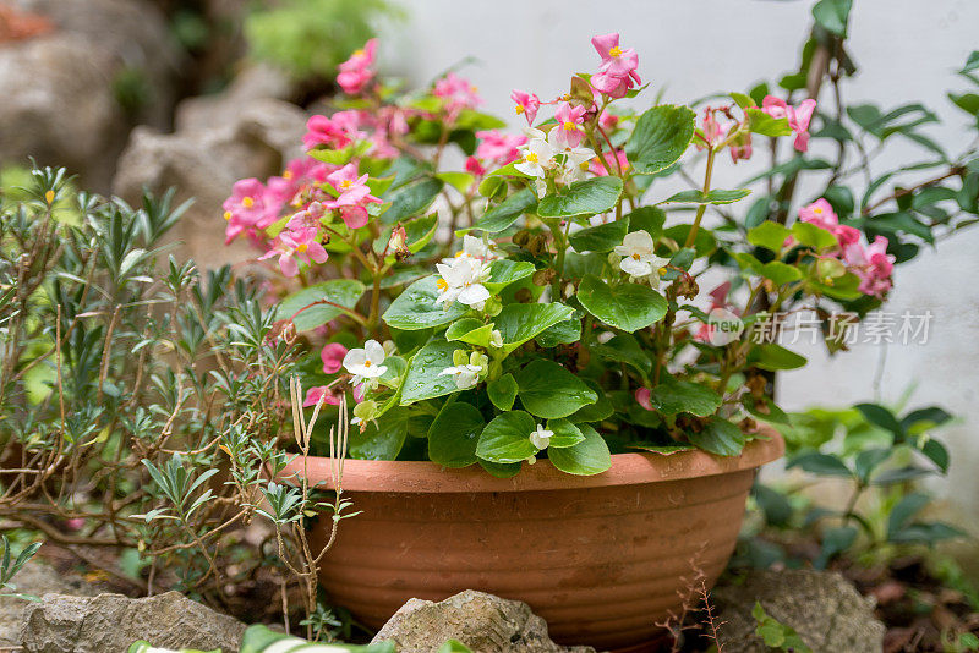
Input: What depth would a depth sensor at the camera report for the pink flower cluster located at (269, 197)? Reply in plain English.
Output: Roughly 0.846 m from the viewpoint.
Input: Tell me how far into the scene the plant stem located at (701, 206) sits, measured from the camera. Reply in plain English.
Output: 0.783 m from the camera.
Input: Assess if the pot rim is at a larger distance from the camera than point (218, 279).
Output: no
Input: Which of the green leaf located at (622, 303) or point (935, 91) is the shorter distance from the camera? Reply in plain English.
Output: It looks like the green leaf located at (622, 303) is nearer.
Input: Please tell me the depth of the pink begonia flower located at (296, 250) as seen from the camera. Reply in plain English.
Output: Around 0.752 m.
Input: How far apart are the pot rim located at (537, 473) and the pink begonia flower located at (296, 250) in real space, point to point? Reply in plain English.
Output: 0.226 m
